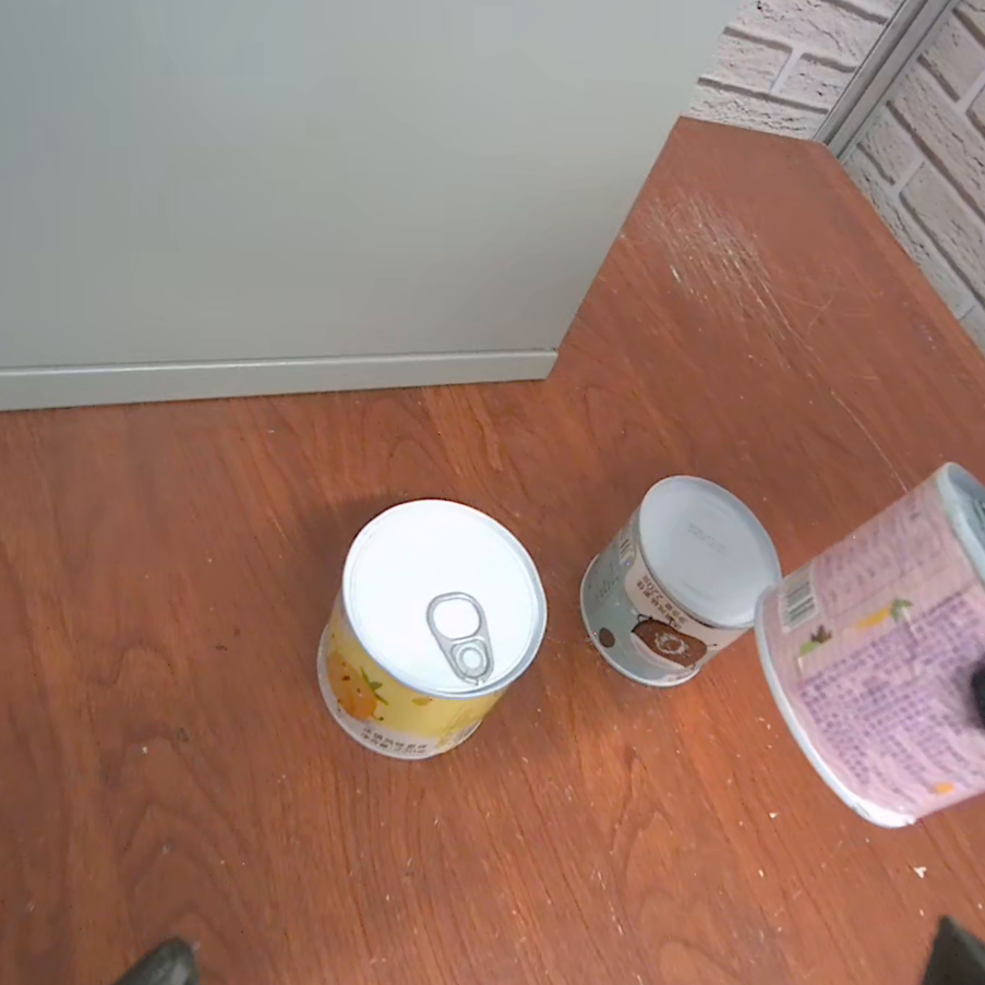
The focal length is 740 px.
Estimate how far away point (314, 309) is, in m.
0.322
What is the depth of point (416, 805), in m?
0.288
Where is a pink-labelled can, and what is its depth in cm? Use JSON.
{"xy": [897, 661], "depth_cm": 18.1}
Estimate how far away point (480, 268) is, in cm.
34.4
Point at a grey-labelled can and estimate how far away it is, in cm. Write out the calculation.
Pixel: (681, 583)
Edge pixels: (613, 667), (744, 502)
Size in the image = sqrt((744 - 613)**2 + (667 - 502)**2) = 211 px
True size ~ 9.7 cm
Distance = focal length * true size / size in the image = 740 * 9.7 / 211 = 34.0 cm
